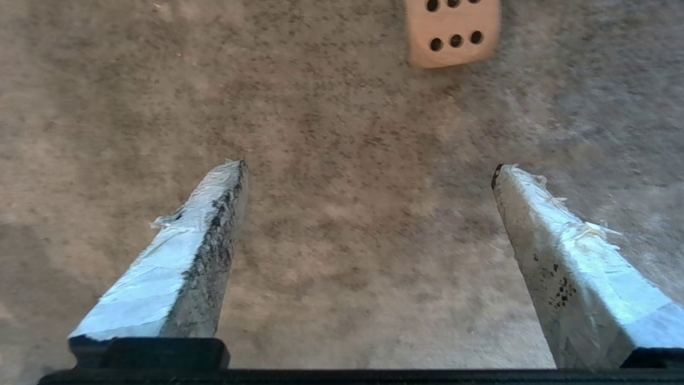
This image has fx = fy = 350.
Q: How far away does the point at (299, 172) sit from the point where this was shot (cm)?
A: About 30.6 centimetres from the camera.
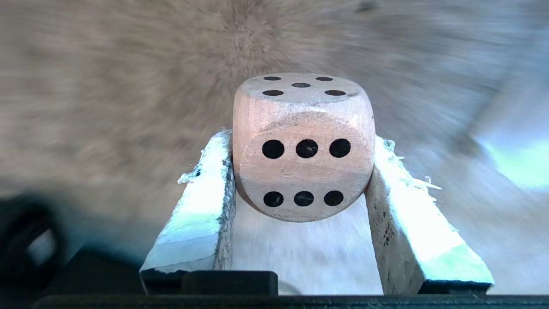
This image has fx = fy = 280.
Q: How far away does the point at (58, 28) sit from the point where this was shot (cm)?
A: About 31.8 centimetres from the camera.
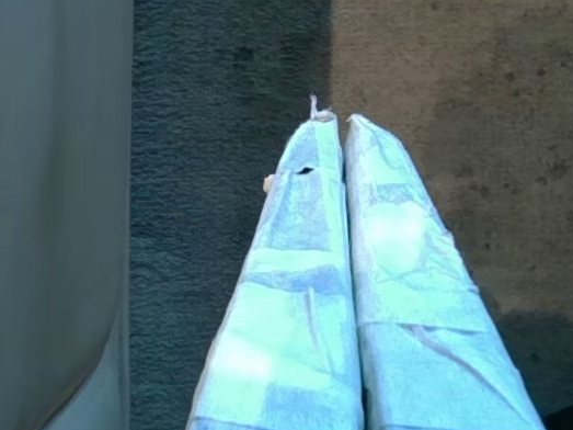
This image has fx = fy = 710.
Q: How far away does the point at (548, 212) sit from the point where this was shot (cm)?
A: About 59.5 centimetres from the camera.
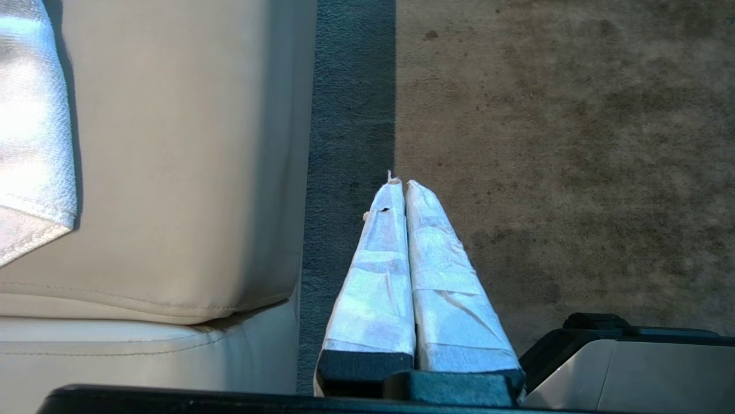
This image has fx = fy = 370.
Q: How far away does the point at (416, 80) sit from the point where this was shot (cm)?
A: About 71.0 centimetres from the camera.
